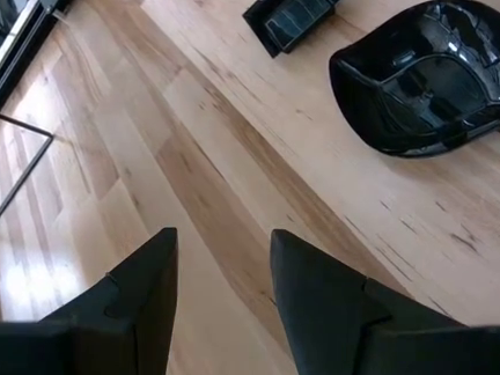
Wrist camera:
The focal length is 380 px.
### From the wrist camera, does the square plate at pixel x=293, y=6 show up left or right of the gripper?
Right.

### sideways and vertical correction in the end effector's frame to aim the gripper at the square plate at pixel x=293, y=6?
It's 6.6 centimeters to the right and 8.7 centimeters up in the gripper's frame.

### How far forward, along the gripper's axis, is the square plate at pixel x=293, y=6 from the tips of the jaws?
Close to 22.7 centimeters.

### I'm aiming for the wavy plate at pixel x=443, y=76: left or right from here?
Right, judging by the image.

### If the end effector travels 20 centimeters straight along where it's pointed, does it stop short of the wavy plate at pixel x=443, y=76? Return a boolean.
false

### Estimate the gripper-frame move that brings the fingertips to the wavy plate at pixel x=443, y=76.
The TCP reaches the wavy plate at pixel x=443, y=76 after a tool-frame translation of 12.0 centimeters to the right, 4.2 centimeters up and 10.6 centimeters forward.

